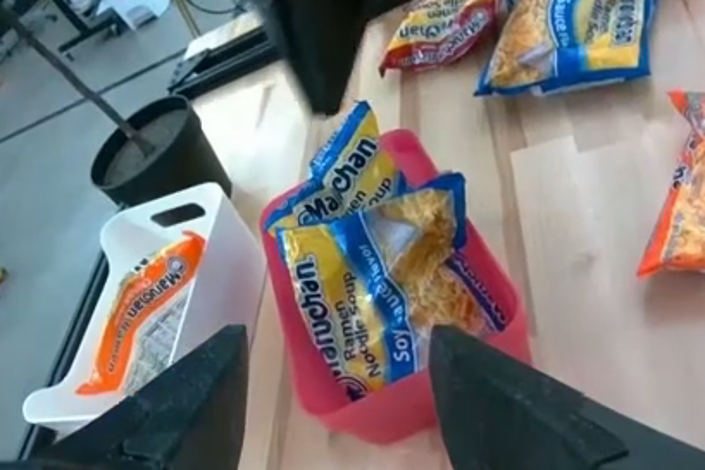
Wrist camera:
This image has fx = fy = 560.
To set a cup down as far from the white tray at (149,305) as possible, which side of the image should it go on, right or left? right
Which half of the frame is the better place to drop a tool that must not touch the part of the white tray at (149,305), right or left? right
